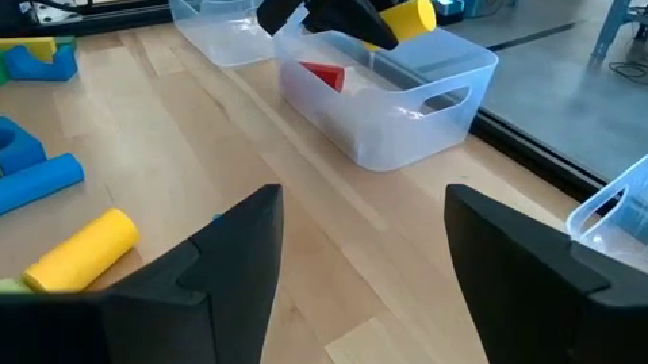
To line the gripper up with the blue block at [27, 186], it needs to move 9.0 in to the left.
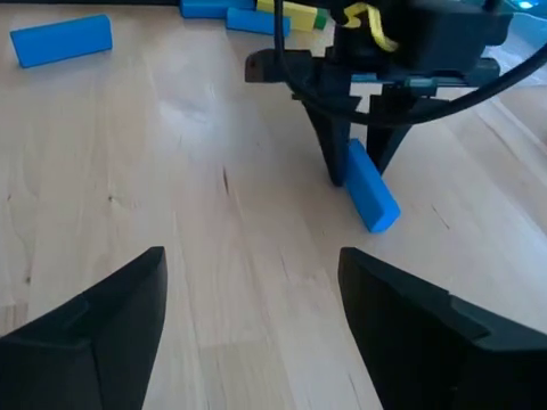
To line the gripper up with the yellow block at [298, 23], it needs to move 3.3 in to the right.
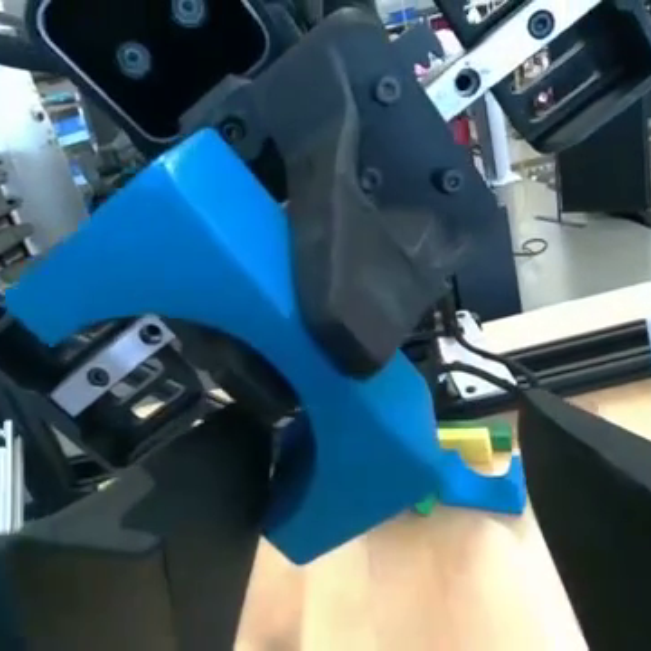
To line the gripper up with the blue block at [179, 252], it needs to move 1.2 in to the left.
